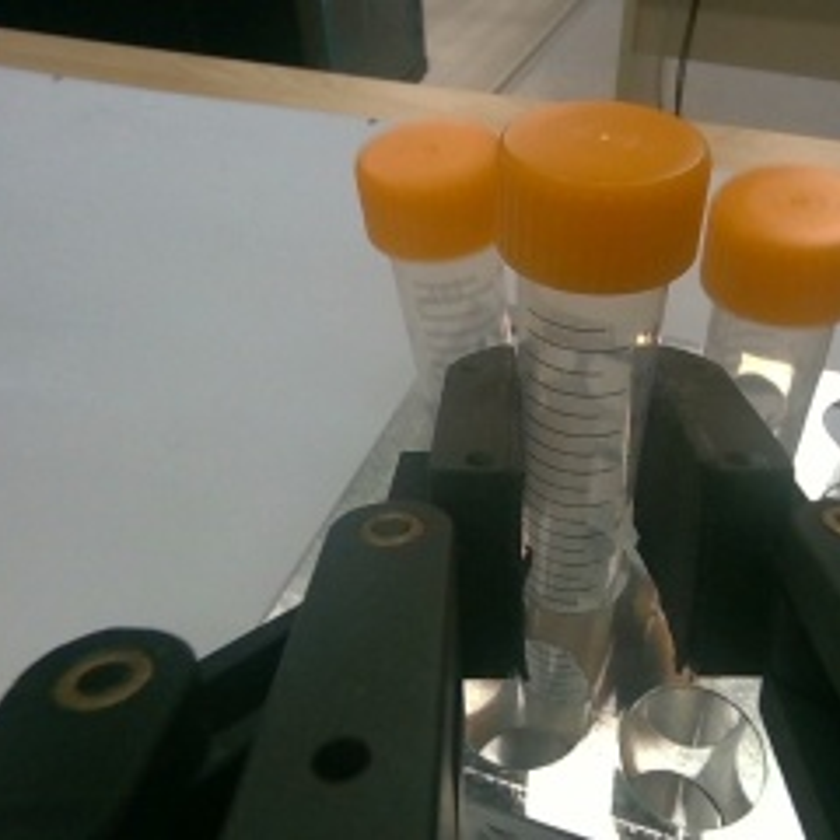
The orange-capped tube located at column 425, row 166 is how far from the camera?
roughly 3.9 in
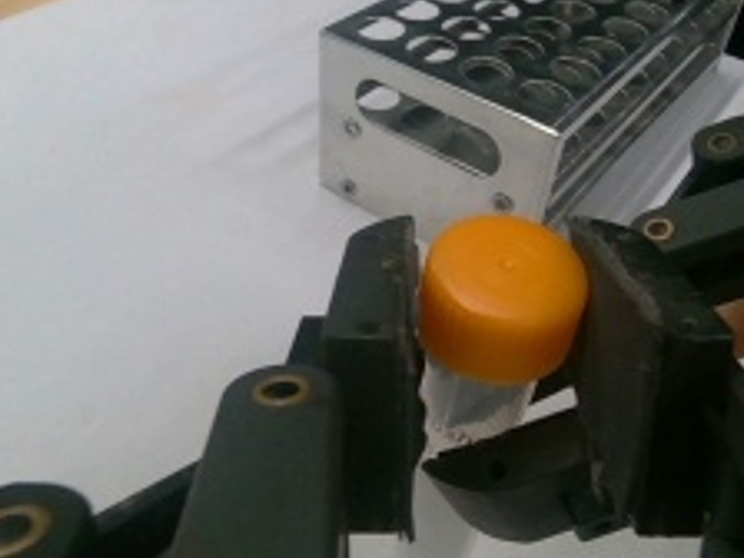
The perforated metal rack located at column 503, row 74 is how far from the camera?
roughly 10.2 in
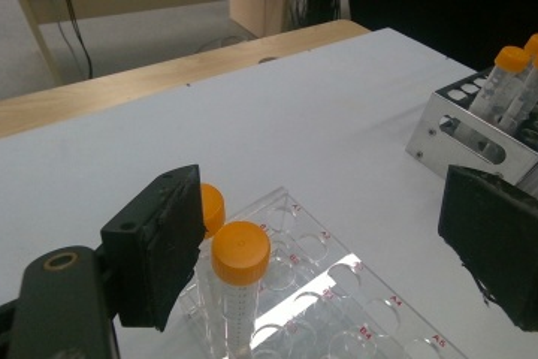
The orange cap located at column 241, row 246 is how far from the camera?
roughly 4.4 in
